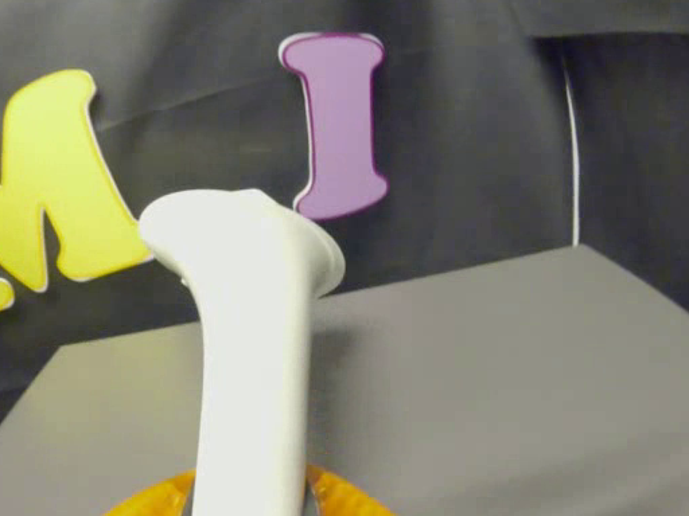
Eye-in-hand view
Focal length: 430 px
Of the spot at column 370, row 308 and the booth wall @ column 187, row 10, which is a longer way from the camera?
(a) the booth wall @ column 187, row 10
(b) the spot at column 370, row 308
(a) the booth wall @ column 187, row 10
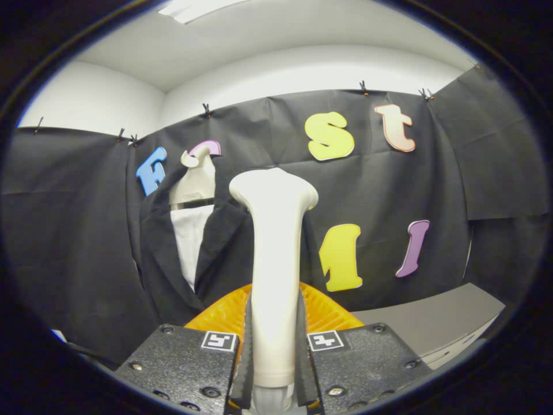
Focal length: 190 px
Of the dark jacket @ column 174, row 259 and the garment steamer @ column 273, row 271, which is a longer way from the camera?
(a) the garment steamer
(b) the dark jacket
(b) the dark jacket
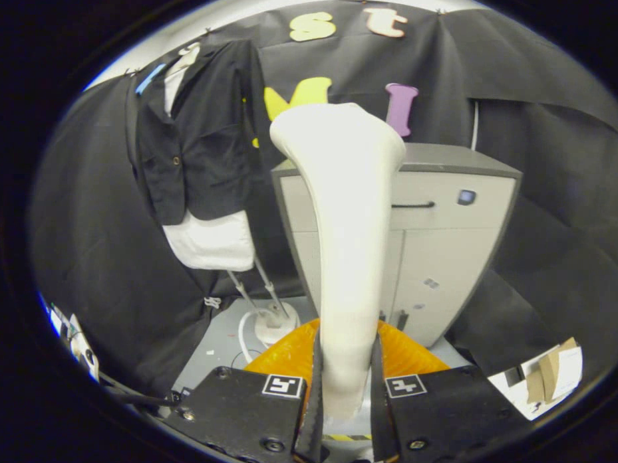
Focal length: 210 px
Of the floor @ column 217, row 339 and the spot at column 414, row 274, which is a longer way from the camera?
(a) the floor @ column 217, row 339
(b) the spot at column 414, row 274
(a) the floor @ column 217, row 339
